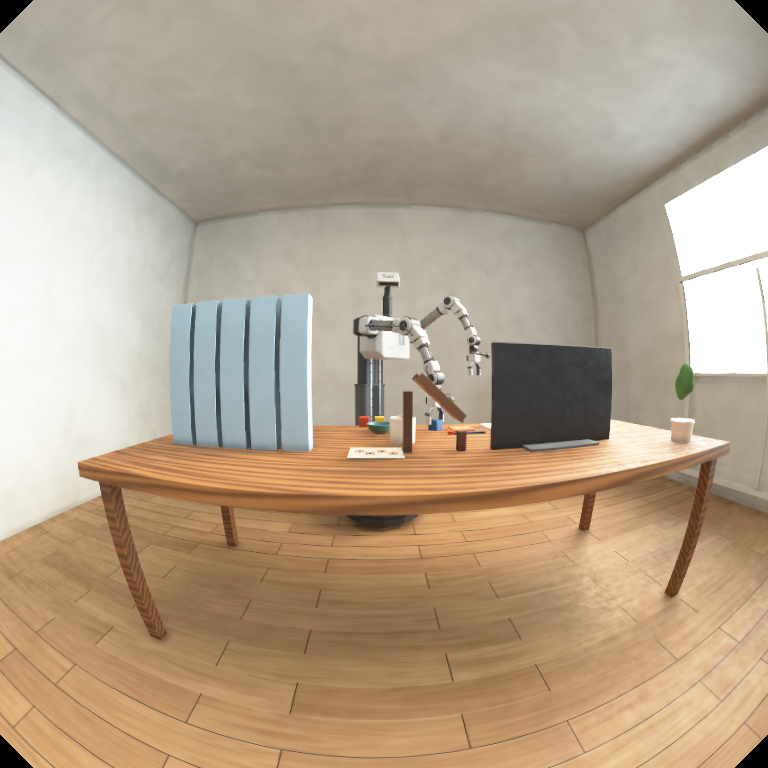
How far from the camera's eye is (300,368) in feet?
3.43

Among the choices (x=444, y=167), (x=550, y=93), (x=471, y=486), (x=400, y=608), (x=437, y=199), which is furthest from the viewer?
(x=437, y=199)

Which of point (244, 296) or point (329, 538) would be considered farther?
point (244, 296)

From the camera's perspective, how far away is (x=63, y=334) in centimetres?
144.4

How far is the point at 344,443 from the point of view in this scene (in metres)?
1.20

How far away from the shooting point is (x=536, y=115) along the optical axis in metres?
1.57

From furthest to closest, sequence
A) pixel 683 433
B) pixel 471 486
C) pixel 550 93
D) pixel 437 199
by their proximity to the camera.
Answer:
1. pixel 437 199
2. pixel 550 93
3. pixel 683 433
4. pixel 471 486

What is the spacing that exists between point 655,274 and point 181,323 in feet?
12.66

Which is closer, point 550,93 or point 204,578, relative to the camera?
point 204,578

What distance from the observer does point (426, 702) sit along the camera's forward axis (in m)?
0.59

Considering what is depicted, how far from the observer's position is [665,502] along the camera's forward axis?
1.63 m

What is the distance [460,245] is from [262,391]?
3060 mm

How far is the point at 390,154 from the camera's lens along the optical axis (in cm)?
230.8

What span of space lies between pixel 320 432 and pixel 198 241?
3.38 m

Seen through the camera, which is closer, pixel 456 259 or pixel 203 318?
pixel 203 318

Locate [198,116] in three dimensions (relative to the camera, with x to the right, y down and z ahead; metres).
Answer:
(-1.422, -2.051, 1.469)

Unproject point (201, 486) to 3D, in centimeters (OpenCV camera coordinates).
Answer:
(-44.5, 25.0, 64.7)

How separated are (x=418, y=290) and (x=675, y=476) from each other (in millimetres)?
3341

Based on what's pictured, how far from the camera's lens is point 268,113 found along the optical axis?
163.8 centimetres

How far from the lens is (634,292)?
2.58 metres

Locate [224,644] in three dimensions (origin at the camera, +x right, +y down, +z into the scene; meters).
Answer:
(-0.590, 0.964, 0.767)

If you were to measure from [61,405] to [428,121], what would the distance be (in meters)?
3.56

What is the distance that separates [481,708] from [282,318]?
1.45 m
